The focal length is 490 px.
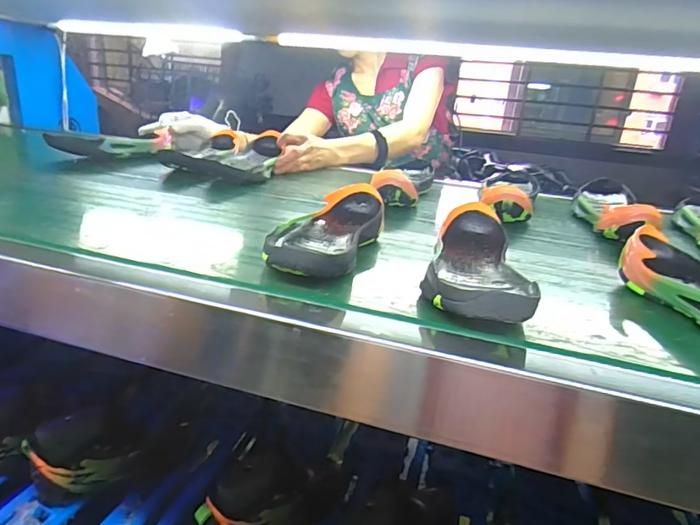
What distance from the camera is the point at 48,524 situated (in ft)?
2.17

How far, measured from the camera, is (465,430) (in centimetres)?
76.6

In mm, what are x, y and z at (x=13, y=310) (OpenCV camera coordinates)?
(-589, 84, 840)

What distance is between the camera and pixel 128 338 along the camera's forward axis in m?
0.94

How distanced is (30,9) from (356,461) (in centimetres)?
129.8

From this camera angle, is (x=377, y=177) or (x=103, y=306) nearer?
(x=377, y=177)

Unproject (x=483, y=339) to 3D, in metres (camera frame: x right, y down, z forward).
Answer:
(0.108, 0.062, 0.398)

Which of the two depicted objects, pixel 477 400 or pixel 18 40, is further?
pixel 18 40

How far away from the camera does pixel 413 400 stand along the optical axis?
76.5 cm

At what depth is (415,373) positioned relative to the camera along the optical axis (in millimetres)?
762

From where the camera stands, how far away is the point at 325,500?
76.1 centimetres

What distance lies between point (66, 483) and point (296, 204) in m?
0.51

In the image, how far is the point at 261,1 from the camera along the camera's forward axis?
5.001 feet

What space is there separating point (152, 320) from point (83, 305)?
0.13 metres

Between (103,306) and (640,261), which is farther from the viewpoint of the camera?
(103,306)

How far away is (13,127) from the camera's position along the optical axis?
1329mm

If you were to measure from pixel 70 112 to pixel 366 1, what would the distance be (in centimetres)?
96.0

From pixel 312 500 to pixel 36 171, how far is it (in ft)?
3.98

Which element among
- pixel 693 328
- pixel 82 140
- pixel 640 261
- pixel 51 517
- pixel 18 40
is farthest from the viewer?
pixel 18 40

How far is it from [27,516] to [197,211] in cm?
47.7

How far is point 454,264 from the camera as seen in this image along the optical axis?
0.50 m

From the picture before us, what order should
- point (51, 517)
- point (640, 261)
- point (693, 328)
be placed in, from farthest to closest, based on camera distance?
1. point (51, 517)
2. point (640, 261)
3. point (693, 328)

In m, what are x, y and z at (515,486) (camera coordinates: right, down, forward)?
(0.253, 0.341, 0.749)
